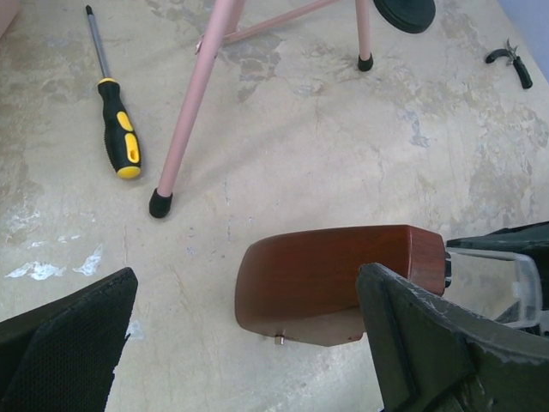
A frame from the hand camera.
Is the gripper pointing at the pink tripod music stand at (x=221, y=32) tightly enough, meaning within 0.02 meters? No.
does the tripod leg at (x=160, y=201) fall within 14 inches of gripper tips Yes.
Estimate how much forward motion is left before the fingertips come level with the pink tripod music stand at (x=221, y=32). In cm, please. Depth-wise, along the approach, the pink tripod music stand at (x=221, y=32) lies in front of the fingers by 19 centimeters.
